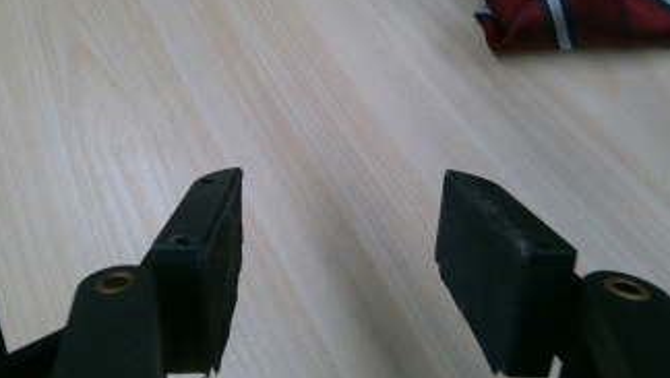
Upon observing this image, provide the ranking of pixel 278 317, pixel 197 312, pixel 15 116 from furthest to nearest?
pixel 15 116, pixel 278 317, pixel 197 312

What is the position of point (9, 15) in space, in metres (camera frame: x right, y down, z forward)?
(-0.158, -0.084, 0.200)

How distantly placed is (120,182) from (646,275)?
0.615 ft

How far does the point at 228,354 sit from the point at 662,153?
16.2cm

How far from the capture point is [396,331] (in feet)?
0.500

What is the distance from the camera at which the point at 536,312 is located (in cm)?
7.6

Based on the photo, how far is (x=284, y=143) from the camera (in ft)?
0.564

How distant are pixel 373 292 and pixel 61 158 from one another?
138mm

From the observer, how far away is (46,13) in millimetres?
198

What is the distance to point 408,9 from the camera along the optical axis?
181 mm

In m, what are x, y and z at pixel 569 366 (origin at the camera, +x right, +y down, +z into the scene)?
(0.036, 0.028, 0.074)

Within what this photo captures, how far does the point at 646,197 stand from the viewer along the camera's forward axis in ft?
0.514

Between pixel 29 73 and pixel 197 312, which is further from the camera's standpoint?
pixel 29 73

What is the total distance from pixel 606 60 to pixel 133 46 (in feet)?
0.621

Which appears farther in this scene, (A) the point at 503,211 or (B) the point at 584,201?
(B) the point at 584,201

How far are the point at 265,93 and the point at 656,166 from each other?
0.140 meters

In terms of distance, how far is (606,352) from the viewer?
0.062 m

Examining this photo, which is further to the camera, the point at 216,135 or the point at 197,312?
the point at 216,135

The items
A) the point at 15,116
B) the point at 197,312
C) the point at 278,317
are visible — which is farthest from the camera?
the point at 15,116

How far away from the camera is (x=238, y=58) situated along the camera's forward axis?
18.3 cm

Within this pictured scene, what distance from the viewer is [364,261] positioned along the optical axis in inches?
6.25

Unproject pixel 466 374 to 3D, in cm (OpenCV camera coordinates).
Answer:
(4.1, 5.8, 14.8)

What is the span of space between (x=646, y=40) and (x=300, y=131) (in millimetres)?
124
